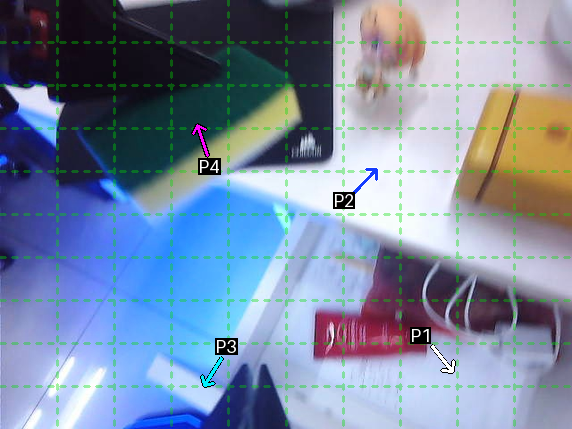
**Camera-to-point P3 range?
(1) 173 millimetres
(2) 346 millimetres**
2

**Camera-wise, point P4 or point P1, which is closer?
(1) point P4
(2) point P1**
1

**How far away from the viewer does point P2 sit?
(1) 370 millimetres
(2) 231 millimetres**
1

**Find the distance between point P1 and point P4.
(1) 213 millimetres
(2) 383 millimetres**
2

